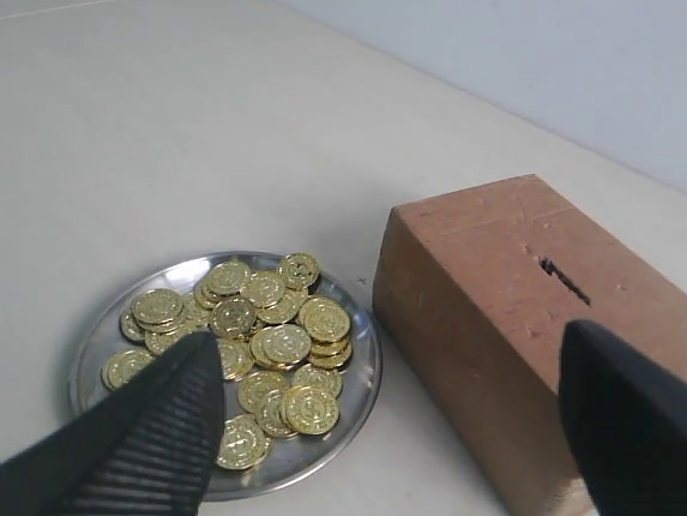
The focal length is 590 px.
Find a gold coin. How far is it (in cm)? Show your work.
Pixel: (246, 444)
Edge pixels: (239, 469), (252, 417)
Size in pixels = sqrt((252 - 239)^2 + (469 - 417)^2) = 54 px
Actual size ≈ 3.3 cm
Distance = focal length * actual size / size in pixels = 590 * 3.3 / 54 = 36.1 cm
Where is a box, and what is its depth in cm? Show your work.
Pixel: (486, 270)
Edge pixels: (436, 402), (628, 251)
Size in pixels = sqrt((628 - 436)^2 + (402 - 251)^2) = 244 px
Actual size ≈ 16.4 cm
Distance = focal length * actual size / size in pixels = 590 * 16.4 / 244 = 39.7 cm
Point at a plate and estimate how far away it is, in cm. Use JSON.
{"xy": [294, 459], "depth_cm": 36.5}
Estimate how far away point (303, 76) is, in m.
0.789
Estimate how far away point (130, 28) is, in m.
0.835
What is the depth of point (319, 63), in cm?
82.9
